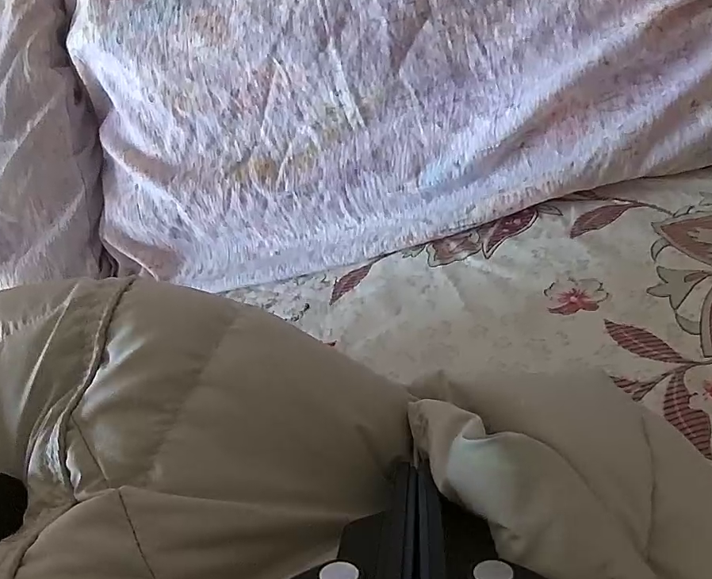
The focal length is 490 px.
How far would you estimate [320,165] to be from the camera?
0.266 metres

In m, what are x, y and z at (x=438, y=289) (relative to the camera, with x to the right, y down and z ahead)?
(0.039, 0.000, 0.231)

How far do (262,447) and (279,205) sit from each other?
7.45 inches

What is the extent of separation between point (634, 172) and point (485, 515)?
20.9 centimetres

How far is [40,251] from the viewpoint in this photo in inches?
12.58

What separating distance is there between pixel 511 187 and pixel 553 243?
1.42 inches

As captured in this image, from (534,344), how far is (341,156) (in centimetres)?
14.5

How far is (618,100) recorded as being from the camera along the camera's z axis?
0.209 meters

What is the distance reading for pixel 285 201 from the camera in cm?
27.5

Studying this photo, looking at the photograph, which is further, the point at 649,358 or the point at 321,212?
the point at 321,212

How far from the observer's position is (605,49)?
0.201 m

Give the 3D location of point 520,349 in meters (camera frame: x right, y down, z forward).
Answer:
(0.066, 0.023, 0.186)

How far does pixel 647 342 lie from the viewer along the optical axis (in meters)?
0.165

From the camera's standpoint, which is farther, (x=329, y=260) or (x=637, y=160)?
(x=329, y=260)

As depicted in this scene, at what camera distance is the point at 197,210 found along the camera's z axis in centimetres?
29.2

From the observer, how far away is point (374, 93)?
241 mm

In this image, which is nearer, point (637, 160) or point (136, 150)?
point (637, 160)

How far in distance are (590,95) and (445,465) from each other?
20.2 cm

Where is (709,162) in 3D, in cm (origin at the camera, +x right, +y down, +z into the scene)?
(19.3, -8.0, 21.5)

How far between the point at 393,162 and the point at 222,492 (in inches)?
7.77

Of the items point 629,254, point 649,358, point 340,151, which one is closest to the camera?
point 649,358

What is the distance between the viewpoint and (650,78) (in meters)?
0.201

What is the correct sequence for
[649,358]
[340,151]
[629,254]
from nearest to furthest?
[649,358], [629,254], [340,151]
